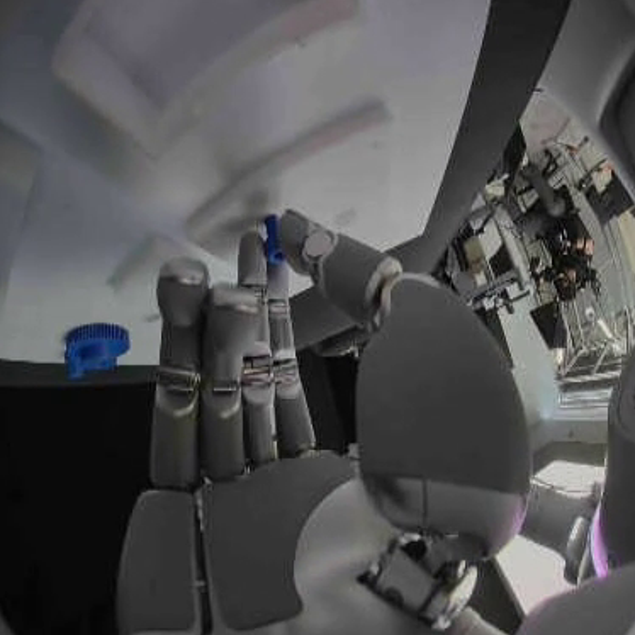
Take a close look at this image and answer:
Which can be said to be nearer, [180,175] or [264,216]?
[180,175]

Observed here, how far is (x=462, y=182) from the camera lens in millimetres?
163

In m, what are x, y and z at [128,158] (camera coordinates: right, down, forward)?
(-0.072, -0.049, 0.061)

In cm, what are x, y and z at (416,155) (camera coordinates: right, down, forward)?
(6.0, -7.9, 11.8)

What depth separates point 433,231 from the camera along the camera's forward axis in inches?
9.43

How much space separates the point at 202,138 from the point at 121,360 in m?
0.264

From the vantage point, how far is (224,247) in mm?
130

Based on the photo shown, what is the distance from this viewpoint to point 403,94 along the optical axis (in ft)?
0.262

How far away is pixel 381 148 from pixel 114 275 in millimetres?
166

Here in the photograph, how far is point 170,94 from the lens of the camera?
0.169ft

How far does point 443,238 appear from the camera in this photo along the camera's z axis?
268 mm

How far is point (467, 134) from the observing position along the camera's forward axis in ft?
0.370

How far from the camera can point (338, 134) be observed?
90 mm

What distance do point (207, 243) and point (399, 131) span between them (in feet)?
0.383

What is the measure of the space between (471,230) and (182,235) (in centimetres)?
139.1

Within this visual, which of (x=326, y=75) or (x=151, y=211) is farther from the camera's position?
(x=151, y=211)

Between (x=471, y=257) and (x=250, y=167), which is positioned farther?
(x=471, y=257)
